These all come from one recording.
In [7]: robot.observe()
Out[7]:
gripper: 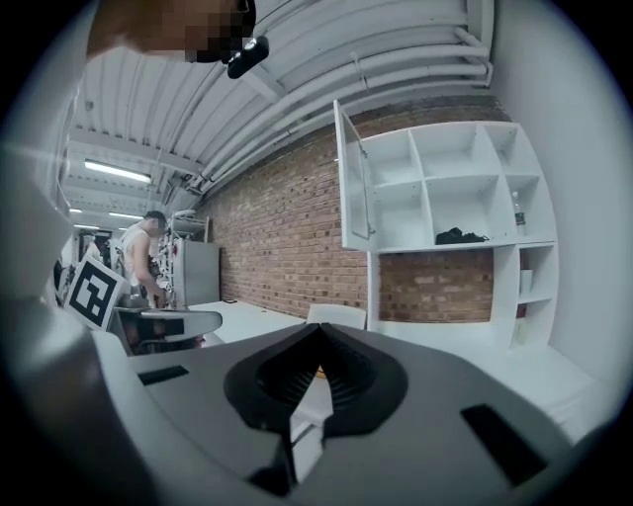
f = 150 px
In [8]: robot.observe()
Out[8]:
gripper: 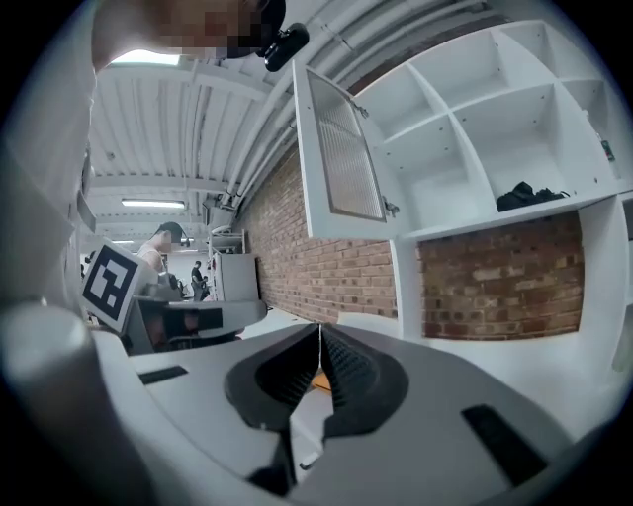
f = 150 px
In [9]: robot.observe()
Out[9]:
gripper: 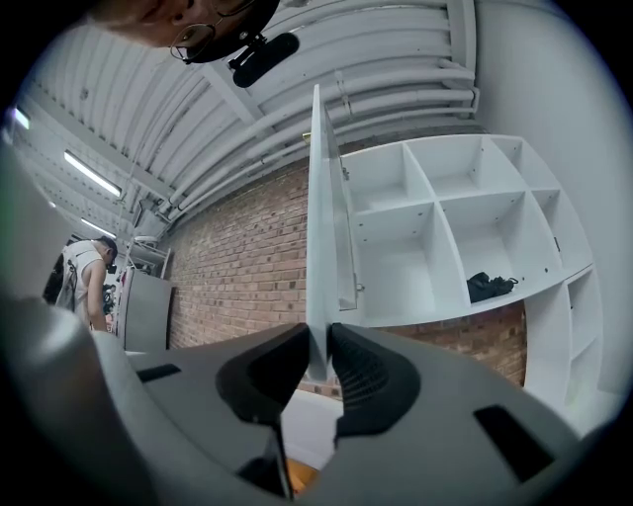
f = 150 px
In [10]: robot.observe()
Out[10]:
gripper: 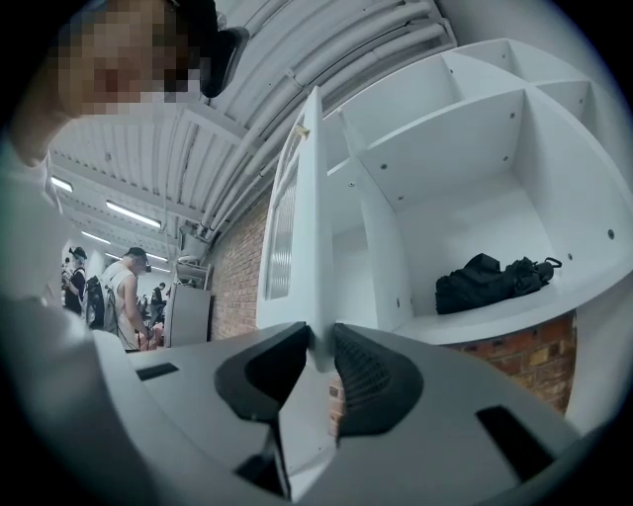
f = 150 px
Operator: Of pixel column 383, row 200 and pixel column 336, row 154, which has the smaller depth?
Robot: Pixel column 383, row 200.
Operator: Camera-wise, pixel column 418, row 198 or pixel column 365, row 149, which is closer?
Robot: Pixel column 365, row 149.
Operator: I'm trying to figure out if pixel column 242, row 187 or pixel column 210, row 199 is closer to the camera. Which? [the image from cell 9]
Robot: Pixel column 242, row 187.
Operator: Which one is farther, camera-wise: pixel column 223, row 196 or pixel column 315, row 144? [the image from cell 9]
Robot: Pixel column 223, row 196.
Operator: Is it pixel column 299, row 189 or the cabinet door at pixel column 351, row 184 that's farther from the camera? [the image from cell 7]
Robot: Pixel column 299, row 189.
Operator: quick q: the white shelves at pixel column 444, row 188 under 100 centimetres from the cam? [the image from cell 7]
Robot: Yes.
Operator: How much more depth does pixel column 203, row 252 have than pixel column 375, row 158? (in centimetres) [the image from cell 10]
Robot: 281 centimetres.
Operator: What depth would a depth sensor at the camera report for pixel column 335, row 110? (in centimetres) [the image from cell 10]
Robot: 40 centimetres.
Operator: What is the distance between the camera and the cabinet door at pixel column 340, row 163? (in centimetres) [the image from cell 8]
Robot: 32 centimetres.
